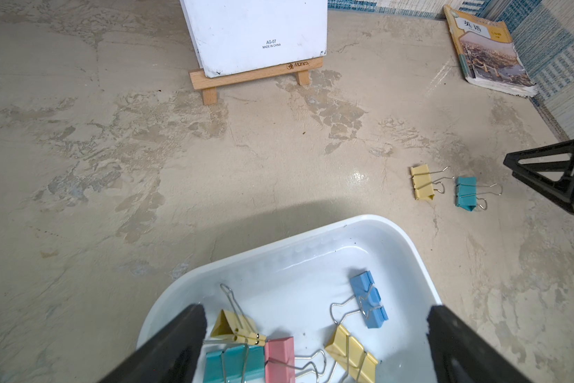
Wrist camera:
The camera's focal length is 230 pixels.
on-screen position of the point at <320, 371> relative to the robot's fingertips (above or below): below
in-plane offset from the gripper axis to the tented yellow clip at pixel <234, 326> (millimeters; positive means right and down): (-68, 96)
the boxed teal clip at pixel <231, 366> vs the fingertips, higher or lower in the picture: lower
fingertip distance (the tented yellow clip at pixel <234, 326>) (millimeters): 131
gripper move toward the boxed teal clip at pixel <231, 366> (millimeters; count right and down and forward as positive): (-76, 137, 52)
